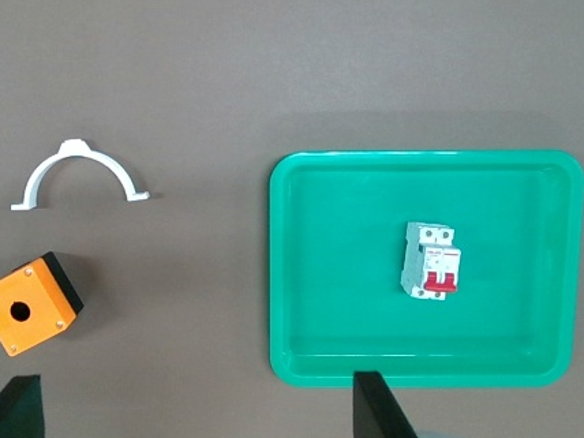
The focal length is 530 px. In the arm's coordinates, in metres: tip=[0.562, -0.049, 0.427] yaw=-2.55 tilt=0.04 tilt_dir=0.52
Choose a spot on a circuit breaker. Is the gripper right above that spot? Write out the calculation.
Circuit breaker: at (433, 261)
Spot straight below the gripper: (235, 200)
Error right in the image ≈ 0.200 m
Error up in the image ≈ -0.055 m
Image right, in the arm's axes = (cos(yaw), sin(yaw)) = (cos(-2.55), sin(-2.55)) = (-0.830, -0.558)
Image up, in the arm's axes = (-sin(yaw), cos(yaw)) = (0.558, -0.830)
Move = error right * image right + error up * image up = 0.200 * (-0.830, -0.558) + (-0.055) * (0.558, -0.830) = (-0.197, -0.066) m
Target = tip + move = (0.562, -0.049) + (-0.197, -0.066) = (0.365, -0.115) m
Length of the move = sqrt((-0.197)^2 + (-0.066)^2) = 0.208 m
Lined up (within 0.02 m)? 0.208 >= 0.02, so no
